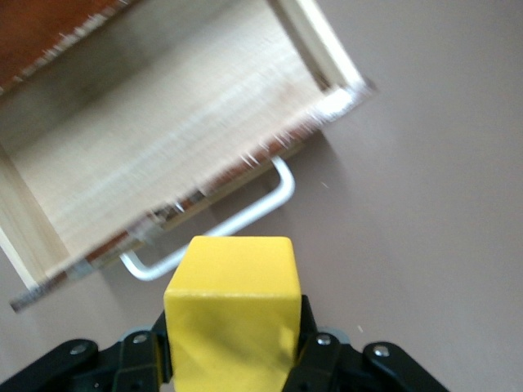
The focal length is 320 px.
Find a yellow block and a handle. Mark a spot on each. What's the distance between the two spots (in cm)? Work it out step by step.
Yellow block: at (233, 296), depth ≈ 11.1 cm
Handle: at (273, 200), depth ≈ 26.4 cm
Gap across the image ≈ 3.7 cm
Depth gap = 26.4 − 11.1 = 15.3 cm
Total distance = √(gap across the image² + depth gap²) = √(3.7² + 15.3²) = 15.7 cm
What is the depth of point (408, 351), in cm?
39.8
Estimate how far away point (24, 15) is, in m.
0.21
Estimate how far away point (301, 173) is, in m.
0.41
